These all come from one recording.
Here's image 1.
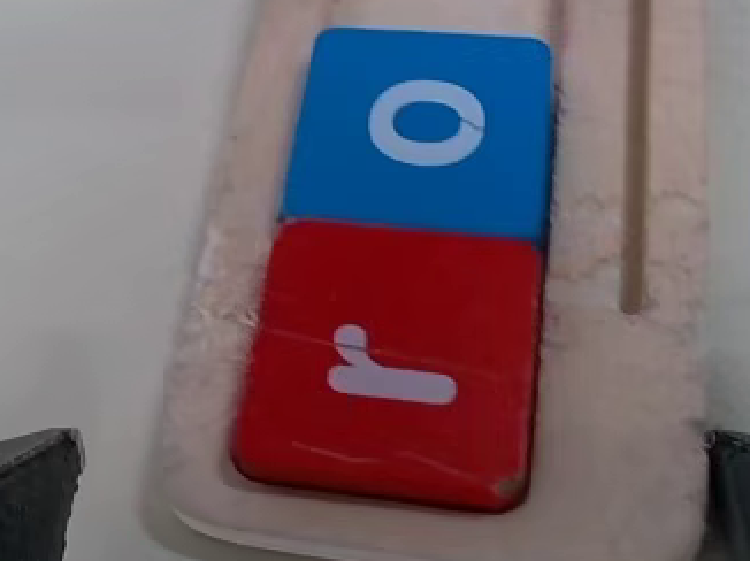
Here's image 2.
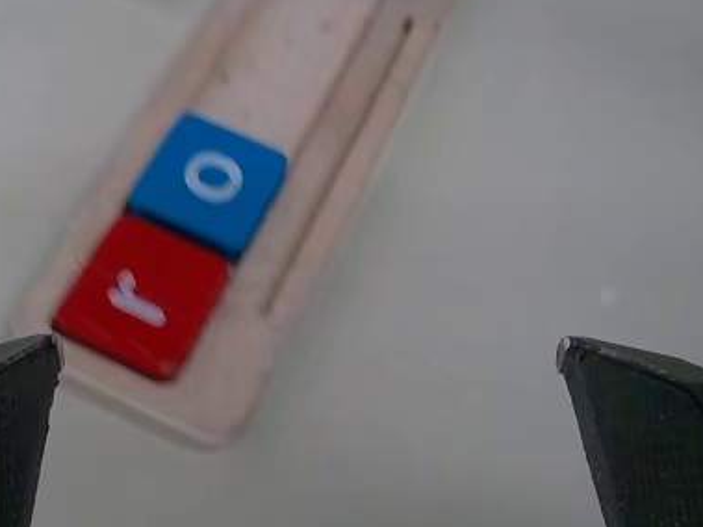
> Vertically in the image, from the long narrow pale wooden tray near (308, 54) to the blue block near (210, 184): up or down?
down
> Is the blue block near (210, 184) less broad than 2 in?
yes
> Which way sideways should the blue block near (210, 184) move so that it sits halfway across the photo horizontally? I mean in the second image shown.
right
